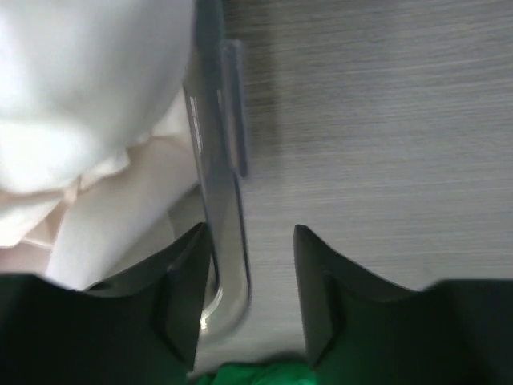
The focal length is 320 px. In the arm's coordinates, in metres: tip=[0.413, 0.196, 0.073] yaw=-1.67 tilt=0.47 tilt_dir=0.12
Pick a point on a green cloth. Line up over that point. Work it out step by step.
Green cloth: pixel (285, 373)
Spot straight below the gripper: (262, 185)
Error right in the image ≈ 0.022 m
Error up in the image ≈ -0.160 m
Image right, in the arm's axes = (cos(yaw), sin(yaw)) = (cos(-1.67), sin(-1.67)) = (-0.099, -0.995)
Image up, in the arm's axes = (-sin(yaw), cos(yaw)) = (0.995, -0.099)
Move = error right × image right + error up × image up = 0.022 × (-0.099, -0.995) + (-0.160) × (0.995, -0.099) = (-0.161, -0.006) m
New position = tip + move = (0.413, 0.196) + (-0.161, -0.006) = (0.252, 0.190) m
Length of the move = √((-0.161)² + (-0.006)²) = 0.161 m
Lined up before moving (within 0.02 m)? 0.161 ≥ 0.02, so no
